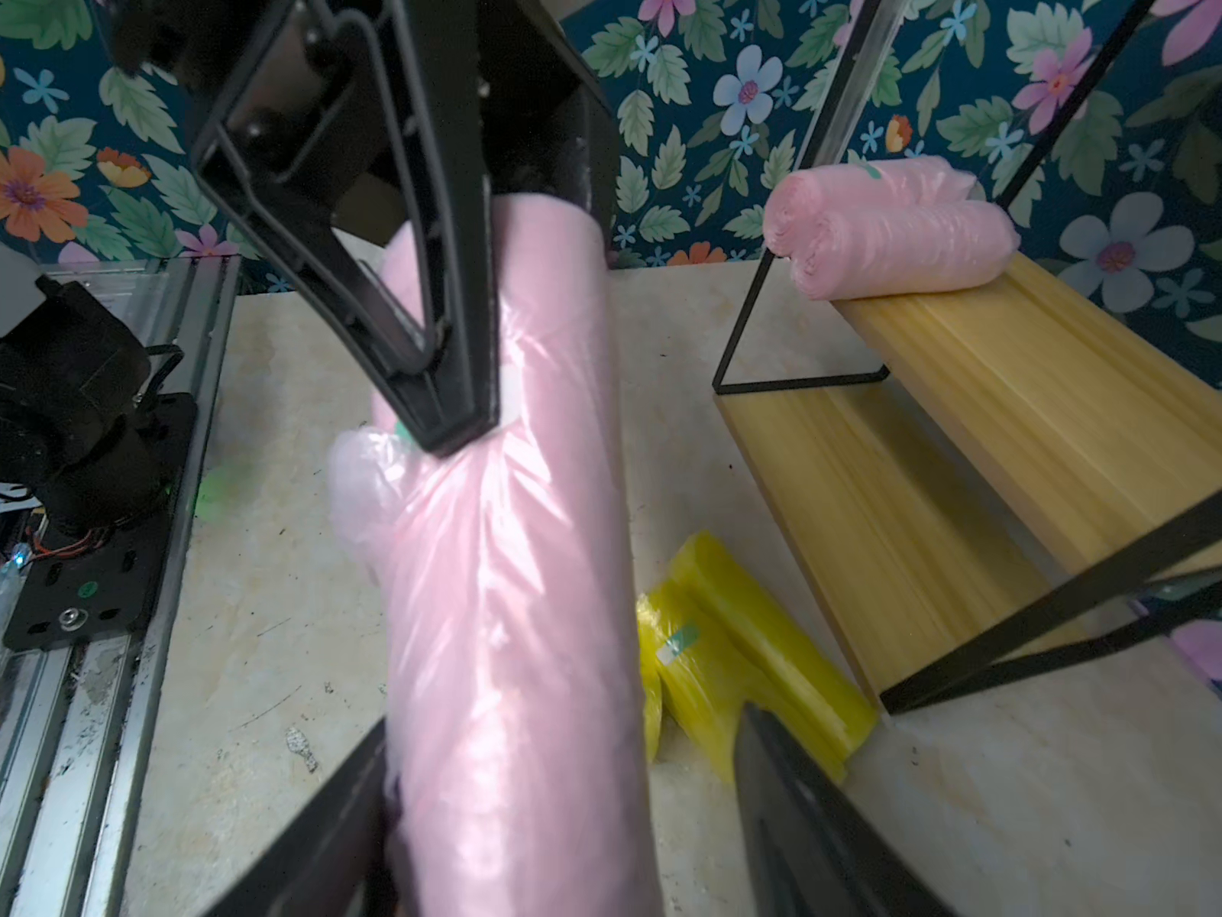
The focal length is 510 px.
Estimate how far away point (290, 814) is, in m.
0.275
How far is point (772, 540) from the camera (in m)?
0.423
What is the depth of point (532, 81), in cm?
10.9
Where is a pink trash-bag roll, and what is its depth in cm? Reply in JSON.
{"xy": [490, 536], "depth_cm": 7.9}
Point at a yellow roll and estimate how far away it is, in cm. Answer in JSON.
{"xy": [715, 578], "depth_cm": 33.8}
